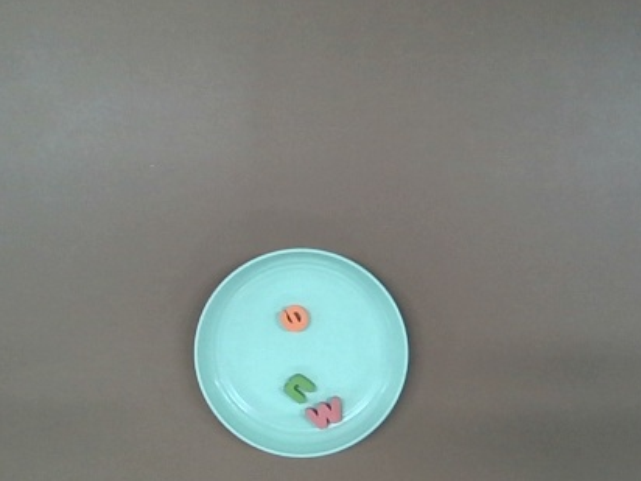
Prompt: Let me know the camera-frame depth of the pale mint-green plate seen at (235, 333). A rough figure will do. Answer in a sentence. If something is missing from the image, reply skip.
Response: Its depth is about 568 millimetres.

